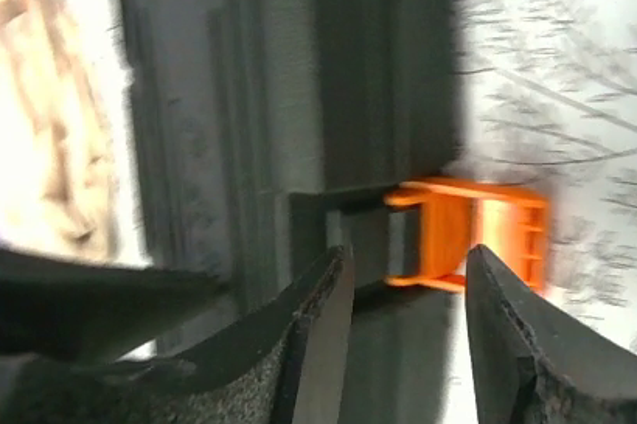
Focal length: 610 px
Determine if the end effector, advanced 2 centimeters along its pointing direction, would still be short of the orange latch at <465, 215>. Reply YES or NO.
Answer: YES
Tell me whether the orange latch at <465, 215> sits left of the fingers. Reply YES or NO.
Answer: NO
